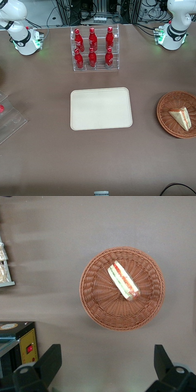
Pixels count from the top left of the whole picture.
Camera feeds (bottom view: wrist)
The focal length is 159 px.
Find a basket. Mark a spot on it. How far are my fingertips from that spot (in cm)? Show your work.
Where the fingertips would meet: pixel (109, 346), depth ~ 16.3 cm
Basket: pixel (95, 298), depth ~ 59.1 cm
Forward = object depth - fingertip depth = 59.1 - 16.3 = 42.8 cm
Right of the fingertips ~ -8.3 cm
Down from the fingertips ~ -4.3 cm
Straight-line distance = sqrt(forward**2 + right**2 + down**2) = sqrt(42.8**2 + (-8.3)**2 + (-4.3)**2) = 43.8 cm
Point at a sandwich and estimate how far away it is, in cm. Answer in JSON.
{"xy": [123, 280], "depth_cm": 49.4}
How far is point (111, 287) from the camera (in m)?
0.582
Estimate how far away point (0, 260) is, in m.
0.546
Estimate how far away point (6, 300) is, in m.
0.606
